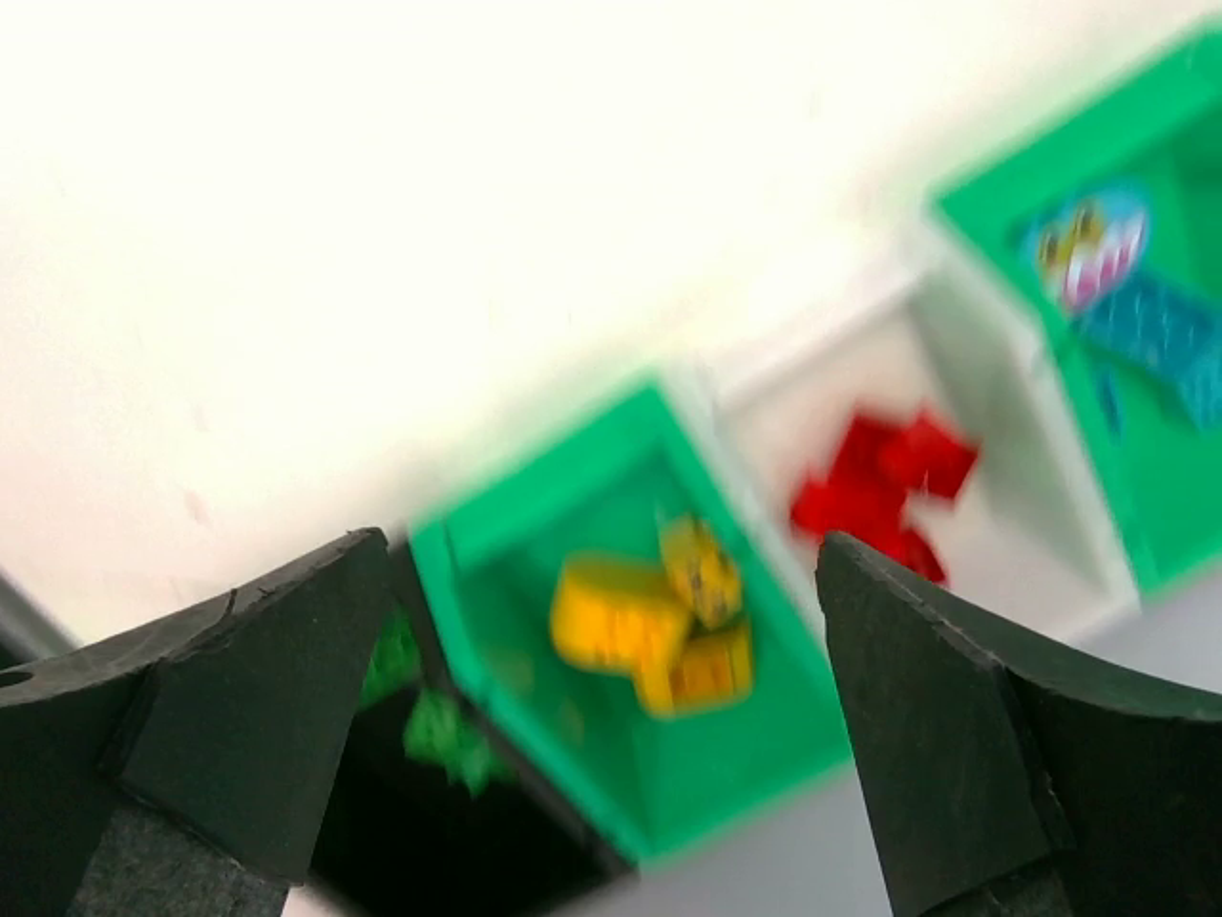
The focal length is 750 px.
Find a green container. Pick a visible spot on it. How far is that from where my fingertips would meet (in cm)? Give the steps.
Where the fingertips would meet: pixel (599, 548), depth ≈ 14.9 cm
Green container: pixel (655, 782), depth ≈ 35.9 cm
Forward = object depth - fingertip depth = 35.9 - 14.9 = 21.0 cm
Right of the fingertips ≈ 2.0 cm
Down from the fingertips ≈ 13.9 cm
Distance = √(forward² + right² + down²) = √(21.0² + 2.0² + 13.9²) = 25.3 cm
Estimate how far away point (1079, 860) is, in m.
0.07
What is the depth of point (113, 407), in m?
0.30
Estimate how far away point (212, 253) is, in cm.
28.7
